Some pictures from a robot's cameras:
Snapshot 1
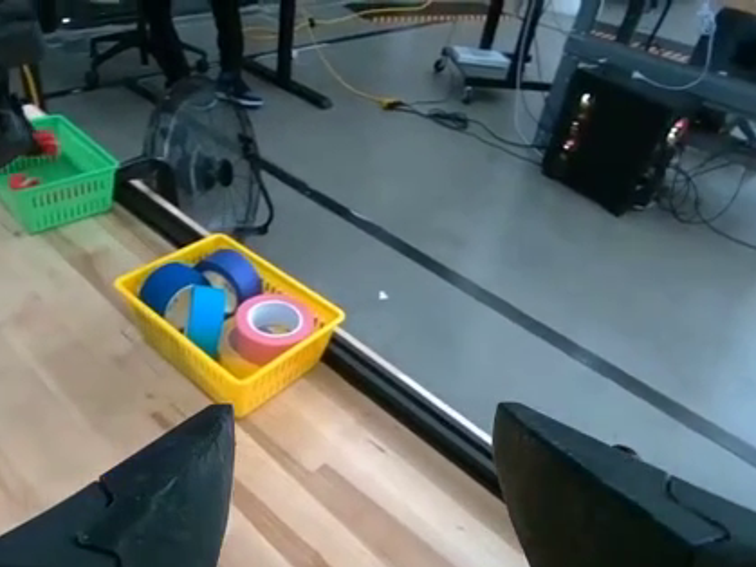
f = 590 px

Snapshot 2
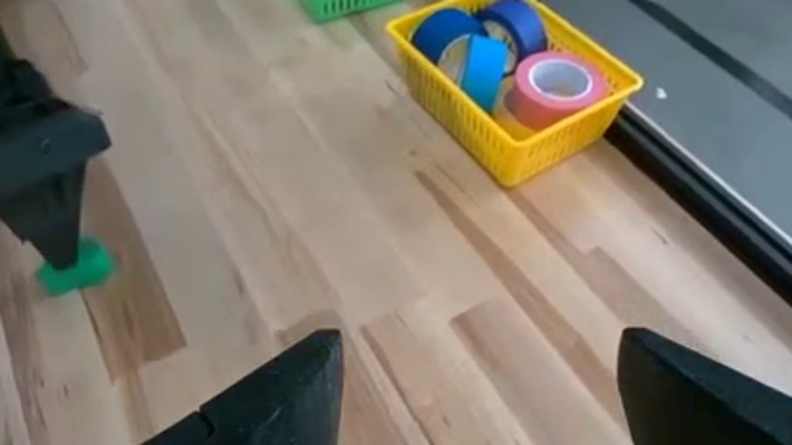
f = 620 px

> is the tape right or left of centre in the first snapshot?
left
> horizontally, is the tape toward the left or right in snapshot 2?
right
